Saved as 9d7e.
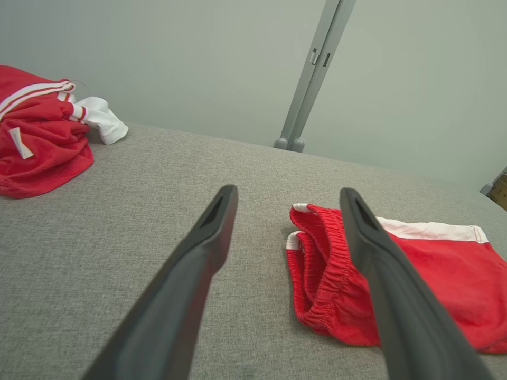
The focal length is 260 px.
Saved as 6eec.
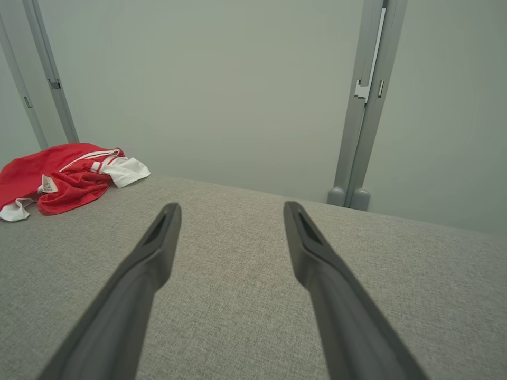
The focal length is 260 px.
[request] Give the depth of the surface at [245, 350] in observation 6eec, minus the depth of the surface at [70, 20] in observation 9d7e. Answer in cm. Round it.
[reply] -45 centimeters.
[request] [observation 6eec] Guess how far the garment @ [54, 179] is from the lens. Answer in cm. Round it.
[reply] About 33 centimeters.
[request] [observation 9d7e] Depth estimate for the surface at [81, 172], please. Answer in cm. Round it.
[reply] About 27 centimeters.
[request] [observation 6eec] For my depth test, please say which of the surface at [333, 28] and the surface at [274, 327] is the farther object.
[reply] The surface at [333, 28].
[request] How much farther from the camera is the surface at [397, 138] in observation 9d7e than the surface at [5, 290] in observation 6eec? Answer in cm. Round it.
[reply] 70 centimeters.
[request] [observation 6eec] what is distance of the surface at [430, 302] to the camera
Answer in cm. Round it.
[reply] About 22 centimeters.
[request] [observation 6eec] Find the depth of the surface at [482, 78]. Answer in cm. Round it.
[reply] About 51 centimeters.
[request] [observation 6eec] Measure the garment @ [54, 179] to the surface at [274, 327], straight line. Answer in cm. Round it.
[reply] About 35 centimeters.
